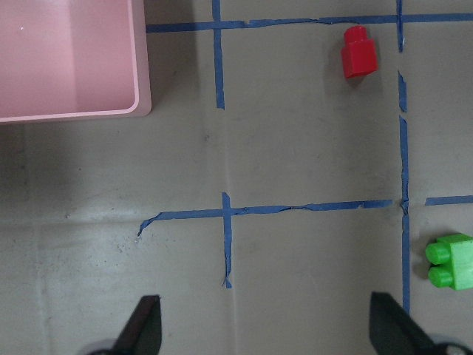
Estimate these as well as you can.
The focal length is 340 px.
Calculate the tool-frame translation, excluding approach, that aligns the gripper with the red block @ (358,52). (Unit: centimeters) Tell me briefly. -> It's 13.2 cm to the right and 18.5 cm up.
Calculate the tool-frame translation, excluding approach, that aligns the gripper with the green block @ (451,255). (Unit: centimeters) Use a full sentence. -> It's 25.7 cm to the right and 6.6 cm down in the gripper's frame.
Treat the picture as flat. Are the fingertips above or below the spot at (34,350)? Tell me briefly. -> In the picture, the fingertips are above the spot at (34,350).
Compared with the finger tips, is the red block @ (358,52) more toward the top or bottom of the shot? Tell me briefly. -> The red block @ (358,52) is closer to the top edge than the finger tips.
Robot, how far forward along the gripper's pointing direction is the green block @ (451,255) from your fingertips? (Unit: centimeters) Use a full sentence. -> Along the tool axis, the green block @ (451,255) sits beyond the tool tip by 26.6 cm.
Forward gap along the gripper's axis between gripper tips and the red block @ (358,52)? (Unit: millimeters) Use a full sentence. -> The remaining forward travel before the fingers are even with the red block @ (358,52) is 269 mm.
